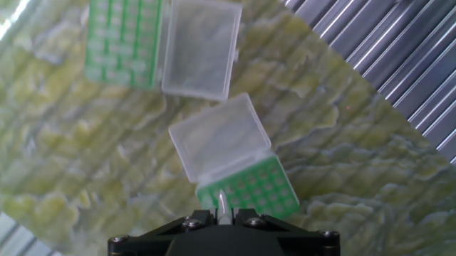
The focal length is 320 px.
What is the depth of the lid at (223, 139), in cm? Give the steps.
Physical span ~ 15.0 cm
Edges: (180, 158), (260, 123)
Span in pixels = sqrt((260 - 180)**2 + (158 - 123)**2) = 87 px
Distance from the camera = focal length * physical span / span in pixels = 320 * 15.0 / 87 = 55.2 cm
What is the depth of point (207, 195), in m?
0.447
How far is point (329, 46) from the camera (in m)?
0.546
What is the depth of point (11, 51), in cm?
52.8
